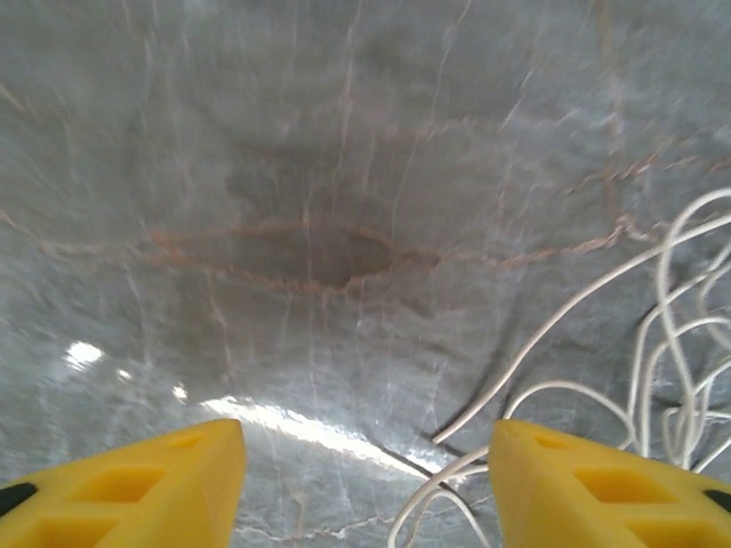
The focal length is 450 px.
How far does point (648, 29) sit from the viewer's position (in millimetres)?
116

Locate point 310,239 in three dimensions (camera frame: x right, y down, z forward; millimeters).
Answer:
(-13, -9, 115)

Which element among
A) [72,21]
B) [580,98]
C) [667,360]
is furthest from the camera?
[667,360]

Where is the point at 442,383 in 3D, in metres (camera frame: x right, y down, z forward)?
(0.024, 0.031, 0.129)

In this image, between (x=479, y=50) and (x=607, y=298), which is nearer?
(x=479, y=50)

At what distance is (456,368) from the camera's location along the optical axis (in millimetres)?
128

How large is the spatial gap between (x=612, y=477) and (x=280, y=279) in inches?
3.21

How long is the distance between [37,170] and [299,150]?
0.060 meters

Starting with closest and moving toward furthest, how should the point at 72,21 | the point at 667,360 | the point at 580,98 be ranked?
the point at 72,21
the point at 580,98
the point at 667,360

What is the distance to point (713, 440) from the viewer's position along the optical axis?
0.486 ft

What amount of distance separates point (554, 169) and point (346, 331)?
0.071 metres

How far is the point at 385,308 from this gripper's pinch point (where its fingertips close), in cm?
3.8

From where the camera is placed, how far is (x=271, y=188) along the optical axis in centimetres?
11.1

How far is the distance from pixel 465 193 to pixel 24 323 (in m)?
0.115

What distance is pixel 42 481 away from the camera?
0.217ft

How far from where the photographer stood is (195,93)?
10.3cm

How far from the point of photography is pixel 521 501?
0.078 meters

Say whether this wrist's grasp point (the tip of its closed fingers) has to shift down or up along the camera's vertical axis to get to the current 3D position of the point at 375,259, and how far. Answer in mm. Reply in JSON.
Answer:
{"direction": "up", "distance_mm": 39}

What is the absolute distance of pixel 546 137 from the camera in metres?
0.118

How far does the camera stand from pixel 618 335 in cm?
13.4

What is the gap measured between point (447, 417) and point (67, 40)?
134mm

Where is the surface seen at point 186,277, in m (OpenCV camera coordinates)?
(-0.043, 0.001, 0.112)

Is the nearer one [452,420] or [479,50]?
[479,50]

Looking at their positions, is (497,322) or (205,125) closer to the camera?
(205,125)

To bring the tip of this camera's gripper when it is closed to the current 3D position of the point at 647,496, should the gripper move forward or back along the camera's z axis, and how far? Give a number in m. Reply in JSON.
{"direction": "back", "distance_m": 0.027}

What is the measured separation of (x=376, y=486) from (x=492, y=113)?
11.0cm

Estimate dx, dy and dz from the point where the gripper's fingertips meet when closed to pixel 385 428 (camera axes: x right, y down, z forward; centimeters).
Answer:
(0.6, 1.0, 3.6)
